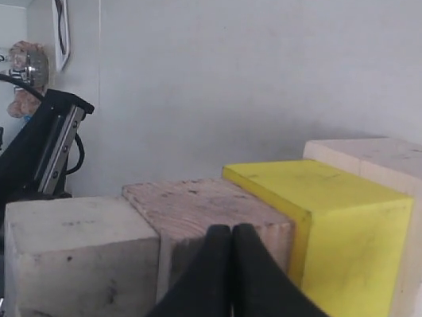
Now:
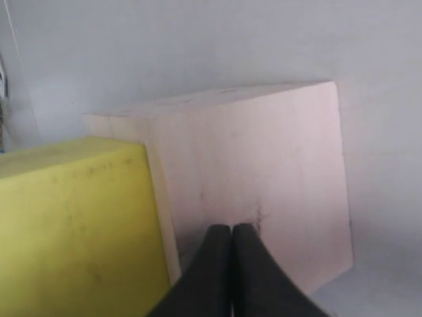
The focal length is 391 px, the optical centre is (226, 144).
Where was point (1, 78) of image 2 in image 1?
[65, 53]
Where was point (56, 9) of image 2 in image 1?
[170, 15]
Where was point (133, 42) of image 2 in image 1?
[255, 64]
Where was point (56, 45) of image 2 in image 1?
[156, 43]
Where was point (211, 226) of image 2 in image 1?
moved
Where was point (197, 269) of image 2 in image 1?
on the gripper
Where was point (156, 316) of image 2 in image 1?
on the gripper
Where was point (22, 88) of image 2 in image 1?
[91, 67]
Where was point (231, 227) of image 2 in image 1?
on the gripper
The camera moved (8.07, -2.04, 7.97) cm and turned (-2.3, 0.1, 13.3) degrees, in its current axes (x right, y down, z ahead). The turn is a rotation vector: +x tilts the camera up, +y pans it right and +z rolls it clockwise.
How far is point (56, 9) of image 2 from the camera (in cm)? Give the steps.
Same point in image 1: (170, 15)
Lens distortion: small
Without the rotation = (170, 15) rotated by (2.3, -0.1, -13.3) degrees = (138, 14)
Shift in x = 138 - 56 = 82 px
Pixels from centre = 138 - 226 = -88 px
Depth = (focal length * move right - pixels from centre * move ahead) / shift = (391 * 8.07 - (-88) * 7.97) / 82 = (3155.37 - (-701.36)) / 82 = 3856.73 / 82 = 47.0 cm
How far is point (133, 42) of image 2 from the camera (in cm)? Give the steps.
Same point in image 1: (255, 64)
Lens distortion: small
Without the rotation = (255, 64) rotated by (2.3, -0.1, -13.3) degrees = (233, 43)
Shift in x = 233 - 133 = 100 px
Pixels from centre = 233 - 226 = 7 px
Depth = (focal length * move right - pixels from centre * move ahead) / shift = (391 * 8.07 - 7 * 7.97) / 100 = (3155.37 - 55.79) / 100 = 3099.58 / 100 = 31.0 cm
